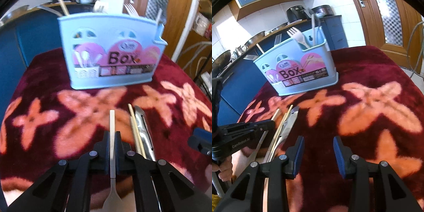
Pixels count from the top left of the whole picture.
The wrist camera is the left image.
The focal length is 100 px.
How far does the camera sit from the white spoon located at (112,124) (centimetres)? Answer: ~12.8 centimetres
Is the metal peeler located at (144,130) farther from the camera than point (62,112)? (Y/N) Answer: N
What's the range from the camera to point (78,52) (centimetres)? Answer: ~13.2 centimetres
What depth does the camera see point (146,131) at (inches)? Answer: ~5.3 inches
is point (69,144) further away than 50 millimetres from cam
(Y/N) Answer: Y
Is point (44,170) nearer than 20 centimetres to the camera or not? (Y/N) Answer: Y
